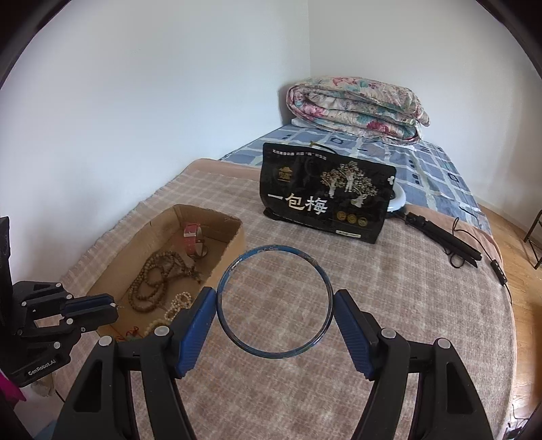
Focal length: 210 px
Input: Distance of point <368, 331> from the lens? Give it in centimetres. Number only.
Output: 7.5
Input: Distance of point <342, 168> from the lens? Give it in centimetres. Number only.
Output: 31.3
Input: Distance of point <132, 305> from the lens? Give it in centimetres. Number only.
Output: 26.7
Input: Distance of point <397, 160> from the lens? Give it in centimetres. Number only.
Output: 71.8
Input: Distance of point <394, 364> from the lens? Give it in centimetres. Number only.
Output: 5.3
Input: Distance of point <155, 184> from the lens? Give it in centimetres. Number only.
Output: 52.9
